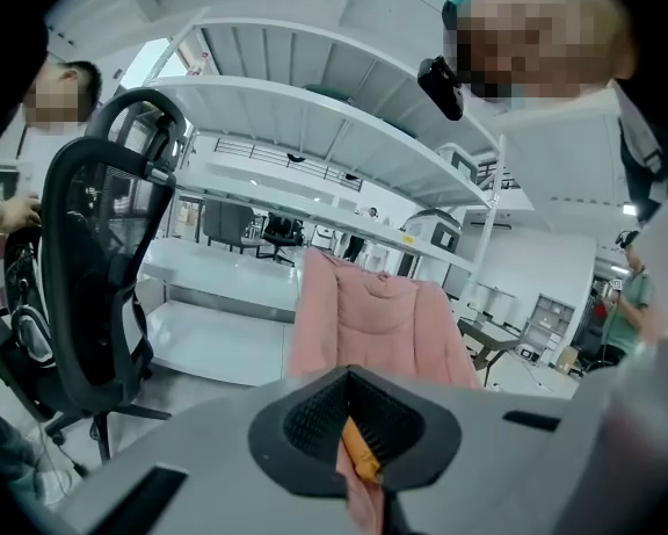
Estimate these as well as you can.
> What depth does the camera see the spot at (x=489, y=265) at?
330.5 centimeters.
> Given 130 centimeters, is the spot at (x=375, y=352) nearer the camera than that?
Yes.
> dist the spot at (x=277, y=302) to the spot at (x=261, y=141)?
104.2 centimeters.
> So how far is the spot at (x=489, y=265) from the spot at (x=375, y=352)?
452.4 centimeters.
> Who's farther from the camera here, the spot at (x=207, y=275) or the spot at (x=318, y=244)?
The spot at (x=318, y=244).
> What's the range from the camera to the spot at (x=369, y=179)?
119.0 centimeters.
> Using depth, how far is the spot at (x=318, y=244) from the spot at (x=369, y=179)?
464.2 centimeters.
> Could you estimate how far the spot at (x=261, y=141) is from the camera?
97.1 centimeters.
